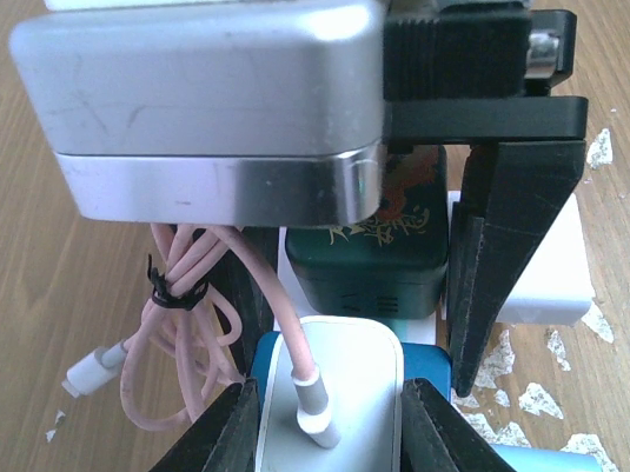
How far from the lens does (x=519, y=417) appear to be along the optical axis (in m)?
0.198

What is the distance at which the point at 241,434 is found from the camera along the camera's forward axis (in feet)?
0.252

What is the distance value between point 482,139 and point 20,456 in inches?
10.41

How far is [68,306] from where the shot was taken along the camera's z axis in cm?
27.4

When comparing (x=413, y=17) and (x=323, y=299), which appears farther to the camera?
(x=323, y=299)

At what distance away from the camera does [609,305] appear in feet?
0.702

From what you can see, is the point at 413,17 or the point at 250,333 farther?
the point at 250,333

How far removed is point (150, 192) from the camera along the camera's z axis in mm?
61

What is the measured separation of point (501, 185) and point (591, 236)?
0.165 meters

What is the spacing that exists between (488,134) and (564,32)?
0.084 ft

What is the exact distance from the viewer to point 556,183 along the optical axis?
100 mm

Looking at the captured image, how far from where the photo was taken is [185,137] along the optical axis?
5.5 cm

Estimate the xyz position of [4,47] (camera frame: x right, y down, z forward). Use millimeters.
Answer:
(-285, -173, 430)

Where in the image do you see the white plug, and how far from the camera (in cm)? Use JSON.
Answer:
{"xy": [329, 430], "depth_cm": 7.9}

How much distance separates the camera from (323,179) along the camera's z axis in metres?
0.055

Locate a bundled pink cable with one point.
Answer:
(181, 312)

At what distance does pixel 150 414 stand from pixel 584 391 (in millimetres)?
206

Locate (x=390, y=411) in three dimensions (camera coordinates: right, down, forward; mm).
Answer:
(14, 34, 87)

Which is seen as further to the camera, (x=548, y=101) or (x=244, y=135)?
(x=548, y=101)

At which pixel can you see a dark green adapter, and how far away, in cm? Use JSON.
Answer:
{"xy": [364, 258], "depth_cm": 15.3}
